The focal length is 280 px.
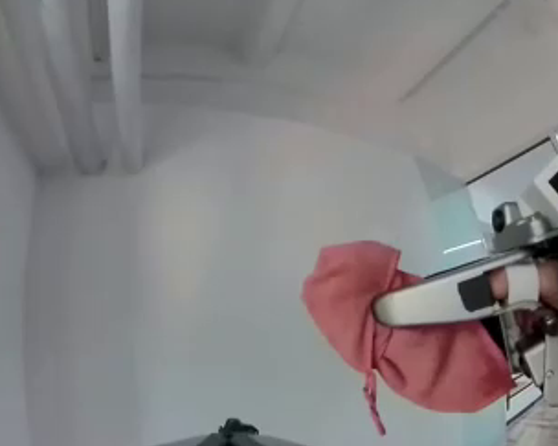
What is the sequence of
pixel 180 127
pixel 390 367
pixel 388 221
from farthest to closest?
pixel 388 221
pixel 180 127
pixel 390 367

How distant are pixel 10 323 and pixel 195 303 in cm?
80.9

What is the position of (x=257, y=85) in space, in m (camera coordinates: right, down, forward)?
(-0.120, -0.949, 1.910)

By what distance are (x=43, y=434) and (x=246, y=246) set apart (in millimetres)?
1282

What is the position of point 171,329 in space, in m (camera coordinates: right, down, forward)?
(-0.457, 0.446, 1.060)

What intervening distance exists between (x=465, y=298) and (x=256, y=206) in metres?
1.33

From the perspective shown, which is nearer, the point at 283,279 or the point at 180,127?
the point at 283,279

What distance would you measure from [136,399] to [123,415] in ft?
0.31

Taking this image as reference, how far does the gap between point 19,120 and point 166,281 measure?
94.8 cm

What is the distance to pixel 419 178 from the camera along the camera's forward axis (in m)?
2.08

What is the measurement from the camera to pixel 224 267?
4.138 feet

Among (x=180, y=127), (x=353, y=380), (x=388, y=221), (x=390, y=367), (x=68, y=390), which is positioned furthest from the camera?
(x=388, y=221)

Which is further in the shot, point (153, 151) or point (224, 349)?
point (153, 151)

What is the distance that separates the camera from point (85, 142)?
1.09m

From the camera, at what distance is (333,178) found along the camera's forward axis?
67.96 inches

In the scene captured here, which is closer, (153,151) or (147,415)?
(147,415)

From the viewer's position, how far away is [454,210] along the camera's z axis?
2113mm

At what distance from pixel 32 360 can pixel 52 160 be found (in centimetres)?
96.2

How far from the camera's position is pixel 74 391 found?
2.608 feet

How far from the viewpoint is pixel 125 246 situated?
3.739 feet

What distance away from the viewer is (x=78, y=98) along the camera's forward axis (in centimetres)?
89.7

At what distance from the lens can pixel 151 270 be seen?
1136mm

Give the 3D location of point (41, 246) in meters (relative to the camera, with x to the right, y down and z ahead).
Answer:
(-1.073, 0.048, 0.994)
